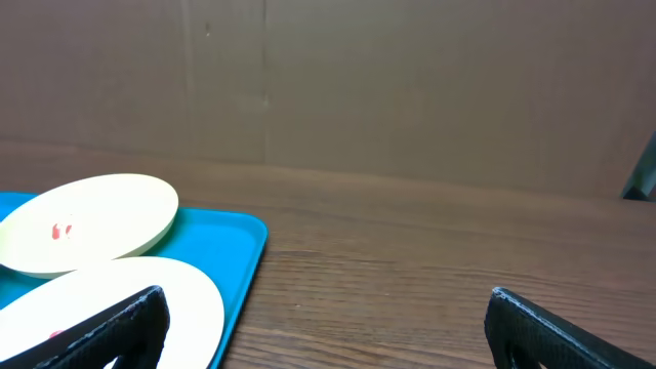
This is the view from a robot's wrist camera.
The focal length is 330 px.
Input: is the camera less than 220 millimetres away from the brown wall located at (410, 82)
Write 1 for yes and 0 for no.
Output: 0
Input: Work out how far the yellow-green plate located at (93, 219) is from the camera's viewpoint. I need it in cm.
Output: That's 41.7 centimetres.
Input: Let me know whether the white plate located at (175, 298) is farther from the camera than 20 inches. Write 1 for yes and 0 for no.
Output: 0
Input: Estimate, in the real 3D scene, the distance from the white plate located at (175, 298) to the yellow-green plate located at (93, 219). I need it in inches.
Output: Somewhere around 7.7 inches.
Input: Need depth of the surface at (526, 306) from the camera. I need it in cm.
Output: Roughly 7.7 centimetres from the viewpoint.
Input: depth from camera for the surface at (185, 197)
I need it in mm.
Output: Depth: 510 millimetres.
